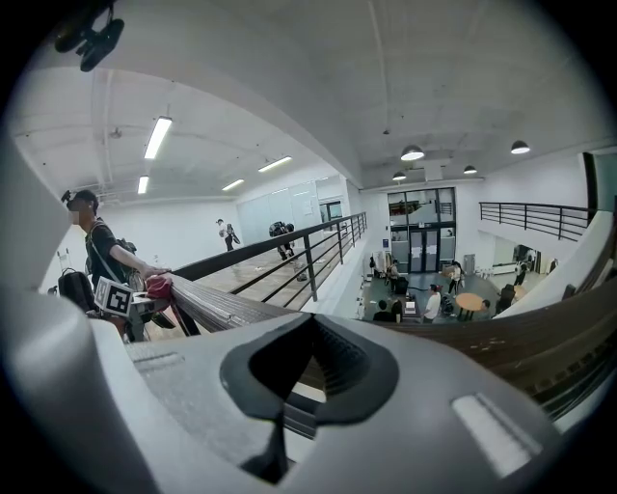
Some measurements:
- Find the distance between point (193, 195) and the camera. I need it in metres. Digits only.
= 4.66
- How far does the camera sit from point (421, 137)? I need it in metres. Digits only.
= 3.55
- Determine the distance from point (239, 278) to point (429, 267). I need it in metres. Digits only.
= 8.59
- depth of point (315, 176)
I need it in metres. Digits only.
= 4.74
- Estimate the camera's range to point (429, 267). I need it in metres. Digits only.
= 6.49
- Assess if point (333, 125) is at a larger distance from the camera than point (271, 150). (Y/N)
= N
